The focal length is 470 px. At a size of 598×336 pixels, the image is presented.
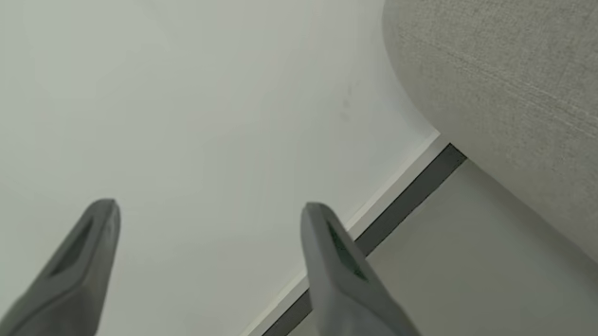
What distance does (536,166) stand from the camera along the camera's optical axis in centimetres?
28.0

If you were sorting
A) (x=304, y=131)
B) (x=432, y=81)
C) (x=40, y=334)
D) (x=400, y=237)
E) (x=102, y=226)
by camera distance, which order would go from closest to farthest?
(x=40, y=334) → (x=102, y=226) → (x=432, y=81) → (x=304, y=131) → (x=400, y=237)

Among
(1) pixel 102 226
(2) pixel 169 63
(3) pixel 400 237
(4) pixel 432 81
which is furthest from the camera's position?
(3) pixel 400 237

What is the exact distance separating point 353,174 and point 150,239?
30.6cm

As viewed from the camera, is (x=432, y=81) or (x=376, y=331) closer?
(x=376, y=331)

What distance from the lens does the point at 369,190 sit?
695 millimetres

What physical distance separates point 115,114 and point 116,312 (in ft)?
1.101

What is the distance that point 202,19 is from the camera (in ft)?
1.707

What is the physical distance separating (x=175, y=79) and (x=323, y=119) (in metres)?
0.199

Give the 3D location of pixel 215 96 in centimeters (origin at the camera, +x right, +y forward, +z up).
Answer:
(-10.4, 56.6, 9.0)

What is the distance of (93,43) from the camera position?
0.498 metres

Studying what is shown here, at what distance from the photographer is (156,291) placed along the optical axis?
687mm

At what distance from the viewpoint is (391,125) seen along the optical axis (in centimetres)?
65.4

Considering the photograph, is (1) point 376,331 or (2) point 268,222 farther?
(2) point 268,222

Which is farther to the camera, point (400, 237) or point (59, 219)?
point (400, 237)

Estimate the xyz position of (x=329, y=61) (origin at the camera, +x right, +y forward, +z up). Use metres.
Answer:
(0.034, 0.586, 0.131)

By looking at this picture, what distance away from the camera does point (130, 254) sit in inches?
25.20

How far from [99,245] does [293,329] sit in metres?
0.750

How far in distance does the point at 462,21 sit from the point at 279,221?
16.64 inches

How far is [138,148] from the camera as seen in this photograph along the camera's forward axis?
1.869ft

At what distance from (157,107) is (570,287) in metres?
0.494

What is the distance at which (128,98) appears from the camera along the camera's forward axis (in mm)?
537

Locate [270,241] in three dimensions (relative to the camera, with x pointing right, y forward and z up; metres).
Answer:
(-0.044, 0.695, -0.111)
